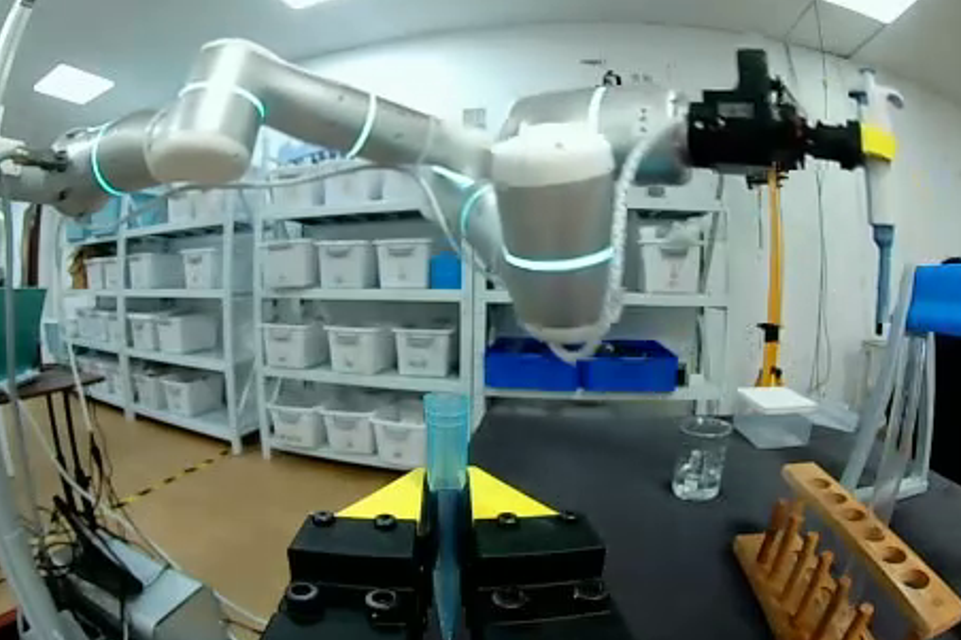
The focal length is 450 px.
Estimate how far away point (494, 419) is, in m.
0.777
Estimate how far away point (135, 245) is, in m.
2.887
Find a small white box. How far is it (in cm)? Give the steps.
Position in the image: (347, 264)
Edge pixels: (319, 264), (377, 264)
Size in the image = 377 − 319 = 58 px
Physical size ≈ 29.5 cm
Distance = focal length × physical size ÷ size in the image = 450 × 29.5 ÷ 58 = 228.9 cm
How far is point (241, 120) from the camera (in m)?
0.465
